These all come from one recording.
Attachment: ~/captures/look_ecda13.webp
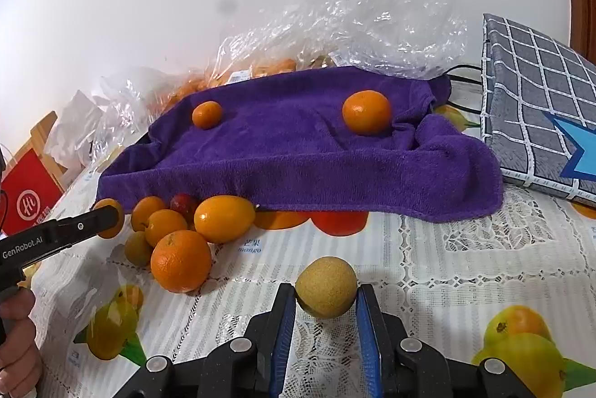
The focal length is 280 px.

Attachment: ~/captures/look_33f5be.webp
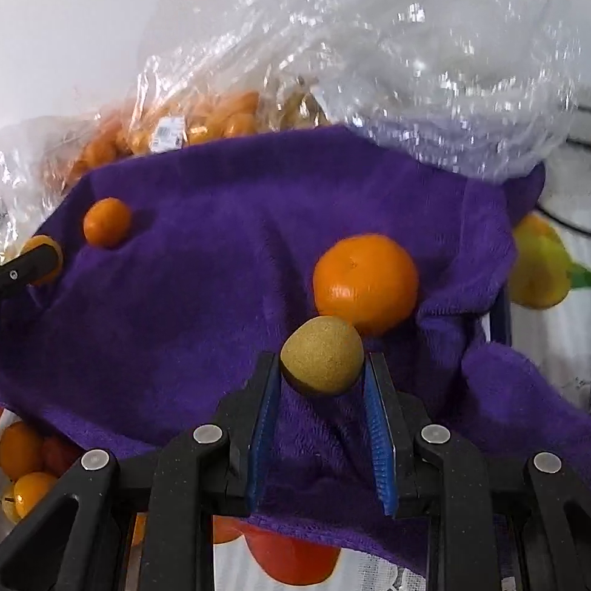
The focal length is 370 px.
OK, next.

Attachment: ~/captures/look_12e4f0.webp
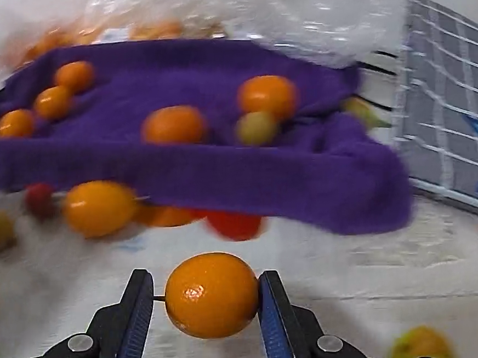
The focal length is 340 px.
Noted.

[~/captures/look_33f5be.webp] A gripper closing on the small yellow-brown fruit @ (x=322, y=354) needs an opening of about 26 millimeters.
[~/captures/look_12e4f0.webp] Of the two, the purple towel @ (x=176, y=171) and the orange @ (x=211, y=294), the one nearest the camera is the orange.
